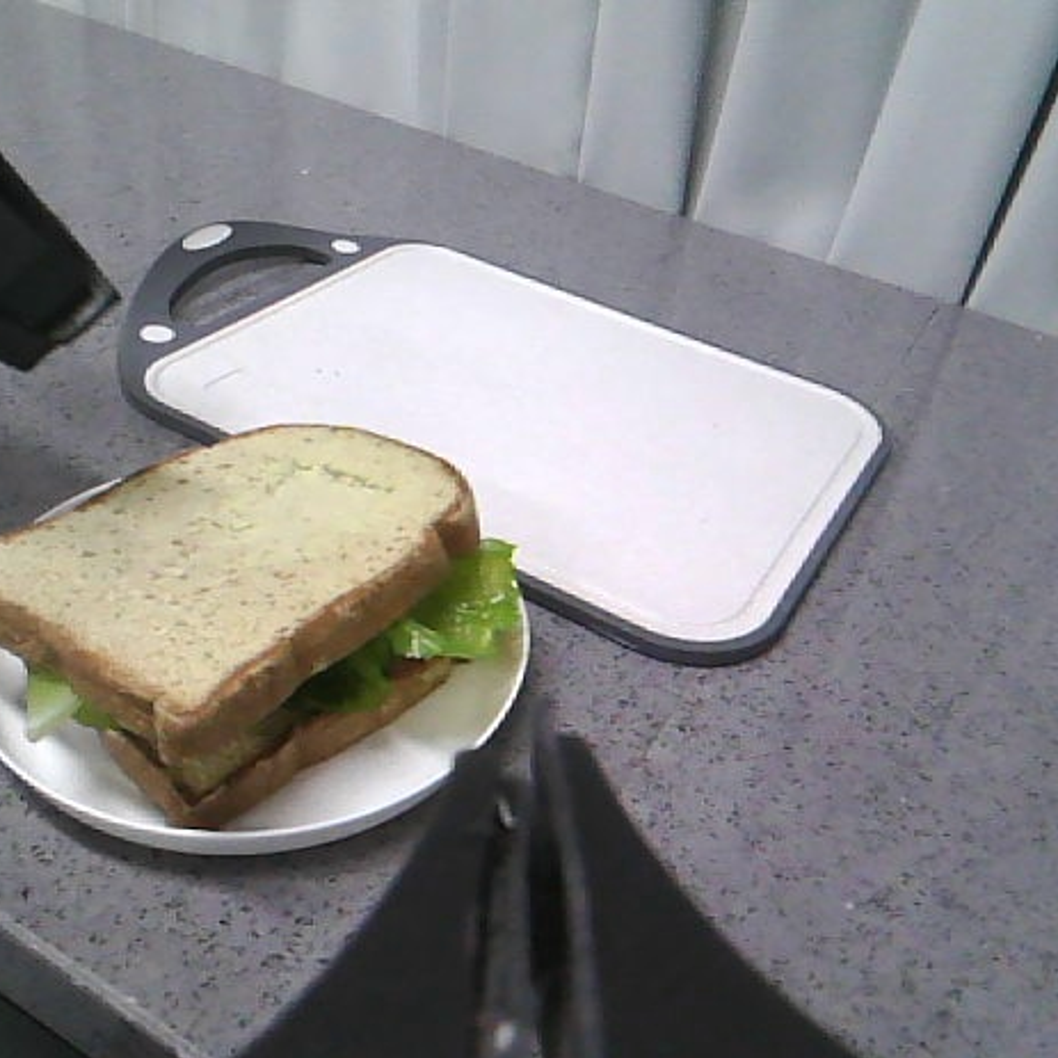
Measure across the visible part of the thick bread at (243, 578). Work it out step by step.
Real span ~ 13.7 cm
Endpoints: (48, 666), (465, 479)
Apparent span = sqrt((465 - 48)**2 + (666 - 479)**2) = 457 px
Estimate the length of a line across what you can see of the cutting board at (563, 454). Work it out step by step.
Real span ~ 35.6 cm
Endpoints: (136, 292), (824, 553)
Apparent span = sqrt((824 - 136)**2 + (553 - 292)**2) = 736 px
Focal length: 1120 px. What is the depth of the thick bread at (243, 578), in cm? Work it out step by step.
Depth = focal length * real span / apparent span = 1120 * 13.7 / 457 = 33.6 cm
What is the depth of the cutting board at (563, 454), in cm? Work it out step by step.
Depth = focal length * real span / apparent span = 1120 * 35.6 / 736 = 54.2 cm
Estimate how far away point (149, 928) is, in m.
0.30
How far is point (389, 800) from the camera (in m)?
0.32
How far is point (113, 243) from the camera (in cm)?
63.4
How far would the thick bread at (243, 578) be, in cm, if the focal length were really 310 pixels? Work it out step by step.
Depth = focal length * real span / apparent span = 310 * 13.7 / 457 = 9.3 cm
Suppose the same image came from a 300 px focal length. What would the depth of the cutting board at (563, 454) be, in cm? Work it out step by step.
Depth = focal length * real span / apparent span = 300 * 35.6 / 736 = 14.5 cm
